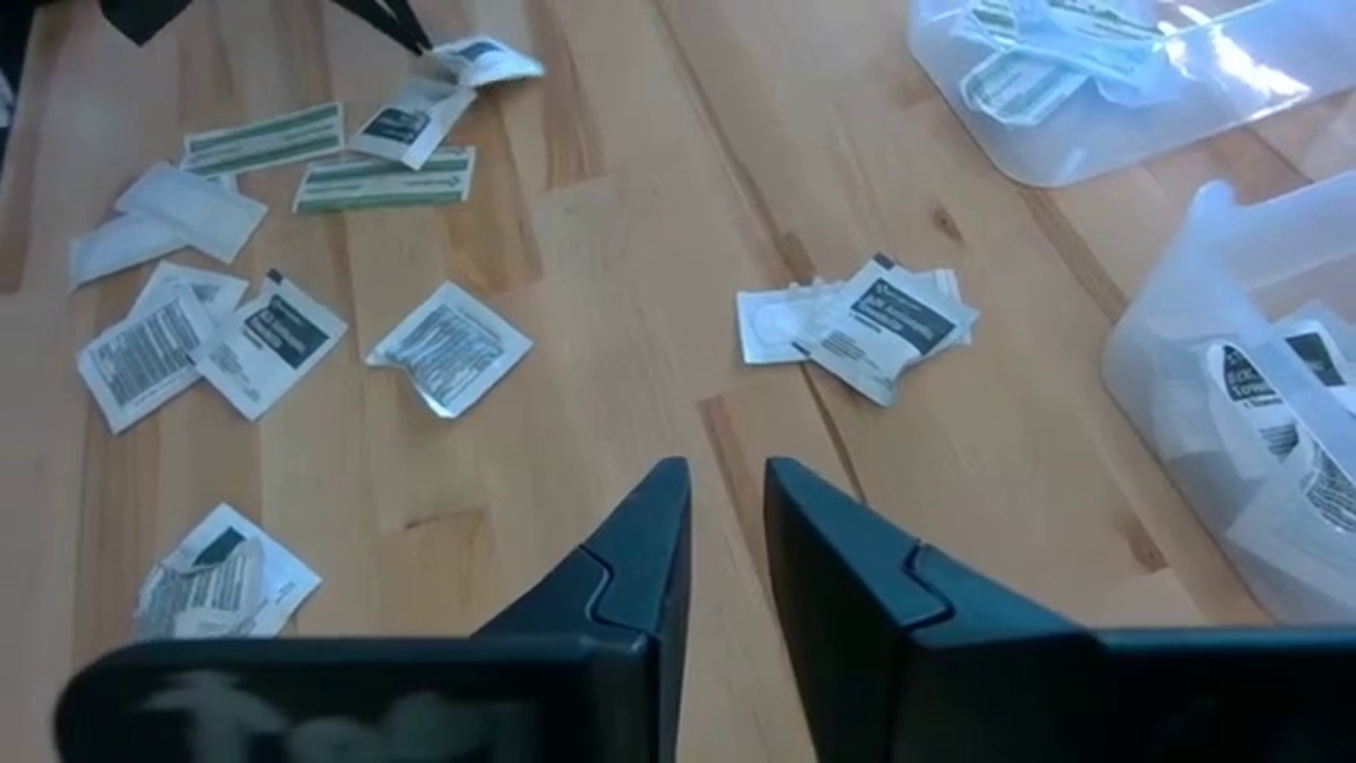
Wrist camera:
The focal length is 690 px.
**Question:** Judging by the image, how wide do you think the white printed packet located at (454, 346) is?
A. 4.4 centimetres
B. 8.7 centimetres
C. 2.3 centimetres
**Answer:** A. 4.4 centimetres

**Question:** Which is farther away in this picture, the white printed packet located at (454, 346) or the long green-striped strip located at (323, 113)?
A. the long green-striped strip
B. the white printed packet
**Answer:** A. the long green-striped strip

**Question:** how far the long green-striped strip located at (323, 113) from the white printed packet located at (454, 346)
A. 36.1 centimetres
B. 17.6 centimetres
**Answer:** B. 17.6 centimetres

